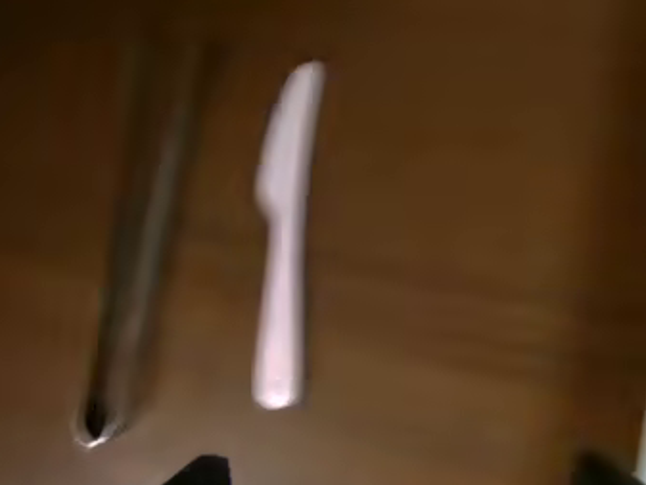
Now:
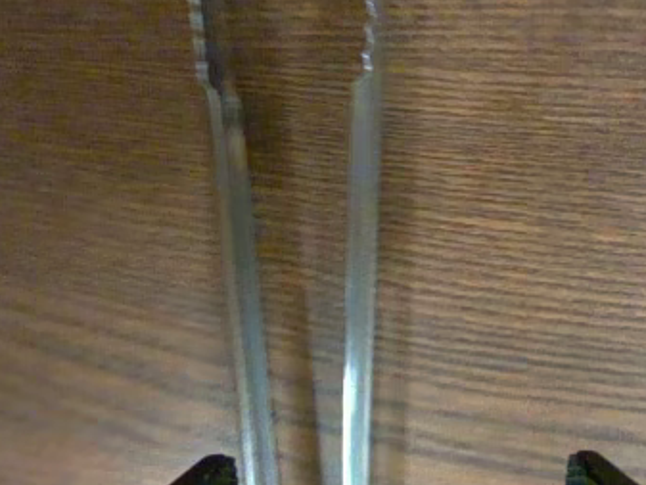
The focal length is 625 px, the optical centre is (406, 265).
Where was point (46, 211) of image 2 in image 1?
[53, 158]
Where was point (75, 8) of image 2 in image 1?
[88, 76]
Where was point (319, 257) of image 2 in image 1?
[156, 189]
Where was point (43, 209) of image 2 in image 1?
[52, 157]
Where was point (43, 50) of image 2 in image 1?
[71, 91]
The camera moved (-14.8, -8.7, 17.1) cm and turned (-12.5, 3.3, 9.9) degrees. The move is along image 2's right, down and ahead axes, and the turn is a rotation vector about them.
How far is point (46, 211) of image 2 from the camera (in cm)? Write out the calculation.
In image 1: (53, 158)
Lens distortion: small
Without the rotation = (53, 158) rotated by (12.5, -3.3, -9.9) degrees = (-44, 77)
Parallax in y = 77 - 211 = -134 px
Pixels from centre = 77 - 265 = -188 px
Depth = (focal length × move down - pixels from centre × move ahead) / parallax = (625 × (-8.7) - (-188) × 17.1) / (-134) = (-5437.5 - (-3214.8)) / (-134) = -2222.7 / (-134) = 16.6 cm
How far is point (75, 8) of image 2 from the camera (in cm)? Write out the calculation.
In image 1: (88, 76)
Lens distortion: small
Without the rotation = (88, 76) rotated by (12.5, -3.3, -9.9) degrees = (-34, -24)
Parallax in x = -34 - 75 = -109 px
Pixels from centre = -34 - 406 = -440 px
Depth = (focal length × move right - pixels from centre × move ahead) / parallax = (625 × (-14.8) - (-440) × 17.1) / (-109) = (-9250 - (-7524)) / (-109) = -1726 / (-109) = 15.8 cm
